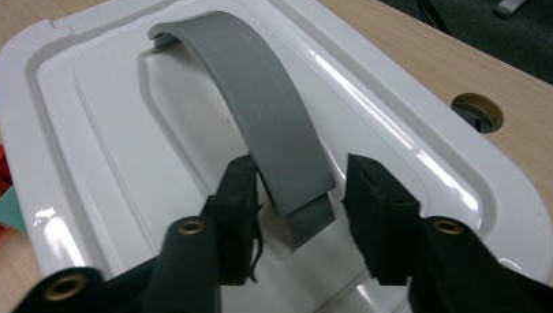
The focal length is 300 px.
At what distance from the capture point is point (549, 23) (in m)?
1.290

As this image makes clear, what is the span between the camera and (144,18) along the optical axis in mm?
290

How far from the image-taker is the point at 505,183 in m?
0.193

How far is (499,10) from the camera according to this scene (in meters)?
1.306

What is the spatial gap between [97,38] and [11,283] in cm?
21.6

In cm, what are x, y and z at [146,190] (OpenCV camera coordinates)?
(-8.9, 2.3, 20.3)

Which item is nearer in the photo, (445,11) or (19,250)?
(19,250)

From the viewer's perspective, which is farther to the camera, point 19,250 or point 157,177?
point 19,250

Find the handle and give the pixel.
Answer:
(275, 111)

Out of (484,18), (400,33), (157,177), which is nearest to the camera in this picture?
(157,177)

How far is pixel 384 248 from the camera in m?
0.078

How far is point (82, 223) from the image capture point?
18.4cm

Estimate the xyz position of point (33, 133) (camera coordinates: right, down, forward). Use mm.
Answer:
(-177, -17, 215)

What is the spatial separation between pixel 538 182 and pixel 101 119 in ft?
1.215

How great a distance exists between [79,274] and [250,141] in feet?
0.219

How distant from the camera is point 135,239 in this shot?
187 mm

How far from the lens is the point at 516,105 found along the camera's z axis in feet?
0.978

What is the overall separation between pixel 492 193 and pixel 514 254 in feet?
0.130
